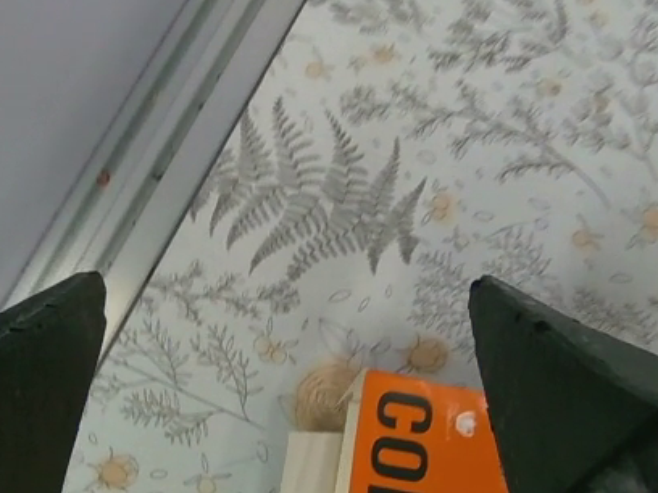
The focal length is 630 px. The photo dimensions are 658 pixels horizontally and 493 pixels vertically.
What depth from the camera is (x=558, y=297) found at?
0.348 meters

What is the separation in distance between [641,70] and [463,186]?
0.128 m

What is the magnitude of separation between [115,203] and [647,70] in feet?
1.065

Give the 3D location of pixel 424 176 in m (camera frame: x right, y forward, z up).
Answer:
(0.054, 0.357, 0.040)

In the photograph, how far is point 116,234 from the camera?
1.205 feet

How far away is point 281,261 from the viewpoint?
0.347 metres

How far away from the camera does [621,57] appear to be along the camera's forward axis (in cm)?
37.1

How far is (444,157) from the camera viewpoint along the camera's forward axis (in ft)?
1.176

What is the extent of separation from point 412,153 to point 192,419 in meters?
0.188

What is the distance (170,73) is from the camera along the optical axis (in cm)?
39.0

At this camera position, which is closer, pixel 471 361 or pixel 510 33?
pixel 471 361

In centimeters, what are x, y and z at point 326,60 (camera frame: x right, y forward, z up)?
(-0.2, 36.6, 11.0)

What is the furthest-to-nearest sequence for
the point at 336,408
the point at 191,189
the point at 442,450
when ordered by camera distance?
1. the point at 191,189
2. the point at 336,408
3. the point at 442,450

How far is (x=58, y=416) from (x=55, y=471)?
0.033ft

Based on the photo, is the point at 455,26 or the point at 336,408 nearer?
the point at 336,408

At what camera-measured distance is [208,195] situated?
35.2 cm

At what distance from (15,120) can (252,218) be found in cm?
13.3

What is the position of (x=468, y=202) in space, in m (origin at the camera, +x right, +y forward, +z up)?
(0.077, 0.355, 0.025)

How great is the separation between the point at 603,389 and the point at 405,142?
0.282 m

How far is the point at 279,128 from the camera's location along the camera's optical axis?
1.178 ft

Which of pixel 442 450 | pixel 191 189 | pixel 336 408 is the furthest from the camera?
pixel 191 189

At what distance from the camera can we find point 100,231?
372 millimetres
